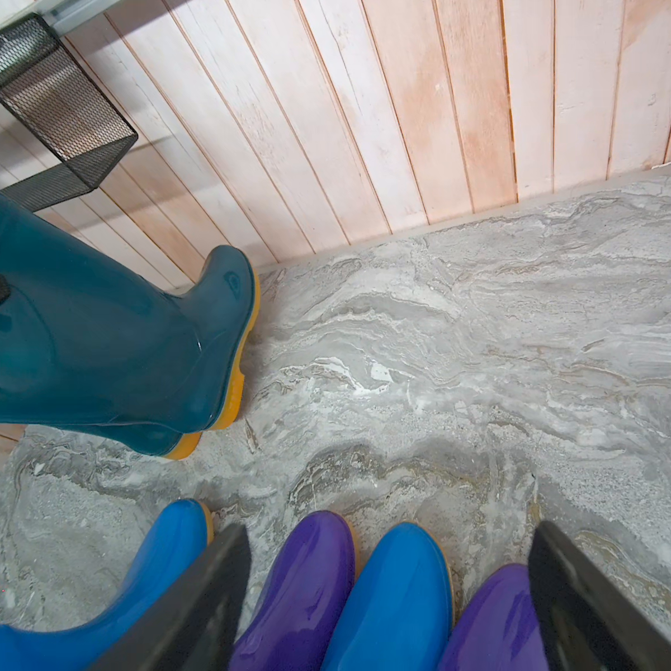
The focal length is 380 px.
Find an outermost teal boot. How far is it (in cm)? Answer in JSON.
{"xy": [98, 355], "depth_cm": 34.4}
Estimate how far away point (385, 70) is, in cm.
44.7
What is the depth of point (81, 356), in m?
0.330
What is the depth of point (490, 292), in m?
0.468
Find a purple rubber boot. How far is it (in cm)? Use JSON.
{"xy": [285, 639], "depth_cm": 29.1}
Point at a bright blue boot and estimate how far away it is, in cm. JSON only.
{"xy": [393, 627], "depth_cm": 27.9}
